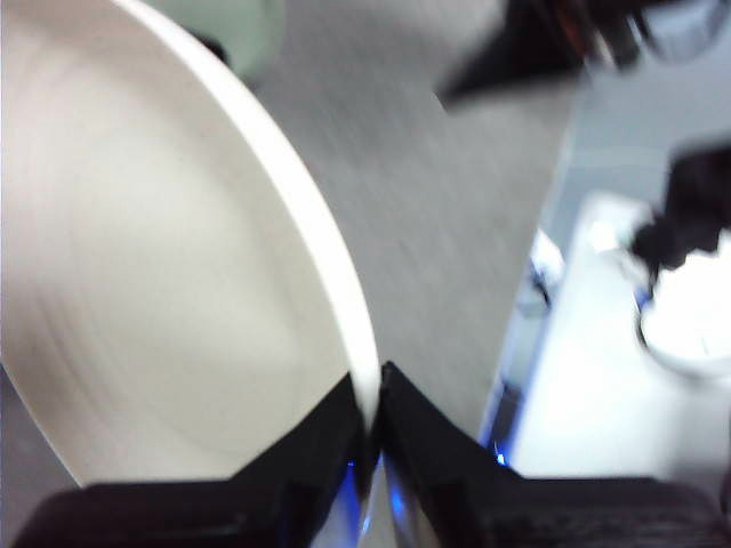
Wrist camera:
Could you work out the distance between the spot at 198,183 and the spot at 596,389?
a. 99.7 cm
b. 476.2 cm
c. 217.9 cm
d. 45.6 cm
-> d.
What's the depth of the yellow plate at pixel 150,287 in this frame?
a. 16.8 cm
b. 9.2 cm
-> a.
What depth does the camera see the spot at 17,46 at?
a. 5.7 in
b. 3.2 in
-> a.
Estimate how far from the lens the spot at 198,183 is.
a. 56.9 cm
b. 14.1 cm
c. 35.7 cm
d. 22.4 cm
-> b.
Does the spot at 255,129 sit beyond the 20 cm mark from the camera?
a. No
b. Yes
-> a.
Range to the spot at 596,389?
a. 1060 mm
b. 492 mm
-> b.
